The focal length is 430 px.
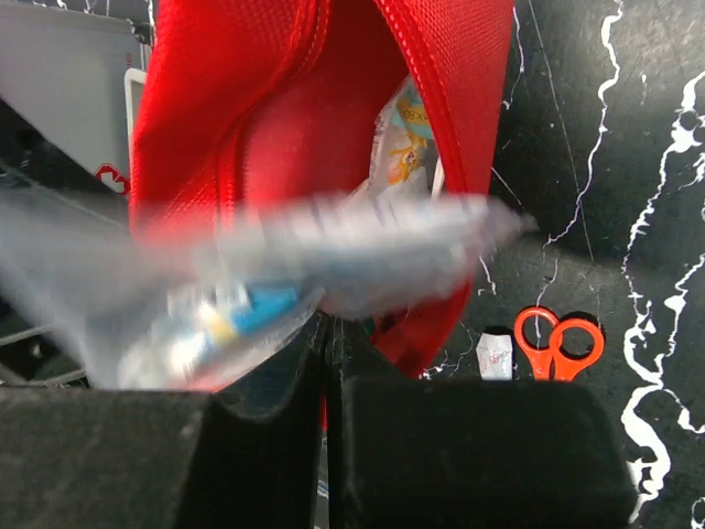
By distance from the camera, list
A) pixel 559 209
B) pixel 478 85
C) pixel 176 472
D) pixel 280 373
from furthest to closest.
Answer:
1. pixel 559 209
2. pixel 478 85
3. pixel 280 373
4. pixel 176 472

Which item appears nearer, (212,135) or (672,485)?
(212,135)

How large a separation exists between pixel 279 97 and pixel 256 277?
1.97 inches

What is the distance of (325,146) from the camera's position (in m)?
0.128

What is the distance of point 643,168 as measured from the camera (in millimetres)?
179

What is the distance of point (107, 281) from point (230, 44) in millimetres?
70

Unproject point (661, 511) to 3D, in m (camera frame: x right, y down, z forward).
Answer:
(0.156, 0.123, 0.217)

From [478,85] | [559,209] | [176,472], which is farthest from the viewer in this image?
[559,209]

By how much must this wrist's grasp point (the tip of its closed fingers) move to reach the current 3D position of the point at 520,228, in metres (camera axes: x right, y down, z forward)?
(0.092, -0.037, 0.067)

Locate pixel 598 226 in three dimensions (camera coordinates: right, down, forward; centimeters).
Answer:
(11.2, -1.9, 19.6)

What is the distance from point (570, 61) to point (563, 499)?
202 millimetres

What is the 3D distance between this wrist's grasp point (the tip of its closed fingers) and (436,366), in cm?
14.3

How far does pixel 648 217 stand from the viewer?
18.4cm

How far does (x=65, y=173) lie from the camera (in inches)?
4.85

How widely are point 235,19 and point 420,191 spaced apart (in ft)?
0.222

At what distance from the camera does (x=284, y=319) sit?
0.414 feet

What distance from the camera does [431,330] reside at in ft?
0.444

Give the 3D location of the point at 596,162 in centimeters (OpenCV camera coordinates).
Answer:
(10.7, -4.7, 18.9)

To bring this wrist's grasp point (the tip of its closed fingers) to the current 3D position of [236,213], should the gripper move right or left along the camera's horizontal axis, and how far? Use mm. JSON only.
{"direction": "left", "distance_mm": 27}

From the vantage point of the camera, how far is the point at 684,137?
0.169 meters

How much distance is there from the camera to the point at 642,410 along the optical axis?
0.208 meters

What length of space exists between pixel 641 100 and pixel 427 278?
0.127 m

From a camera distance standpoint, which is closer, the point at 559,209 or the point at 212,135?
the point at 212,135

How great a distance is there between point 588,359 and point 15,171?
23.9 cm

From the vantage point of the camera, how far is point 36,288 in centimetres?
11.6

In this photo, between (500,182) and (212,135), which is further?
(500,182)

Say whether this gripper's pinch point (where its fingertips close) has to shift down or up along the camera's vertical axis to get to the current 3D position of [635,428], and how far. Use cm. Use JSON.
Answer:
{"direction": "down", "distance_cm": 6.2}
